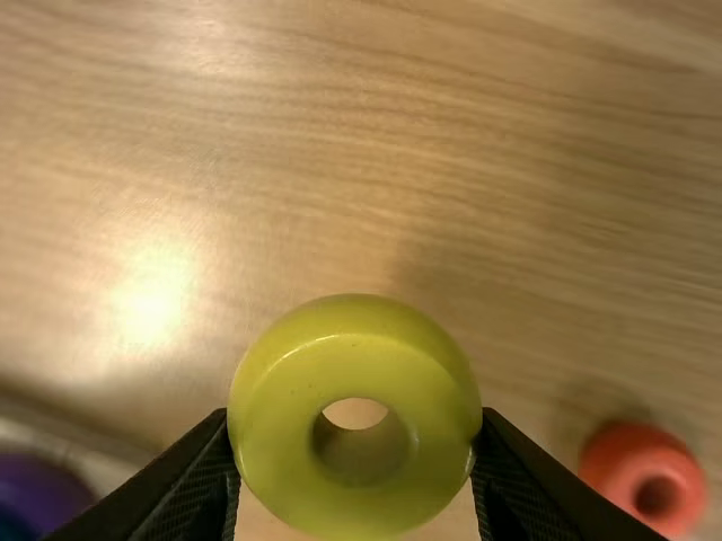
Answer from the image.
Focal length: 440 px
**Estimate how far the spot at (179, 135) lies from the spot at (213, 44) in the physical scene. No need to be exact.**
3 cm

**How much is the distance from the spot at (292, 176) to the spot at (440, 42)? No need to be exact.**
7 cm

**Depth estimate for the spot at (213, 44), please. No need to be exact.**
16 cm

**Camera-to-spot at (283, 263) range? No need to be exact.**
17 cm

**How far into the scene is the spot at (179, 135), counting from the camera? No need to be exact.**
16 cm

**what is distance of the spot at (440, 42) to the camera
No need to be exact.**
16 cm

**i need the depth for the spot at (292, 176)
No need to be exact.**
16 cm

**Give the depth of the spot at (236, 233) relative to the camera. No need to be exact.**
16 cm

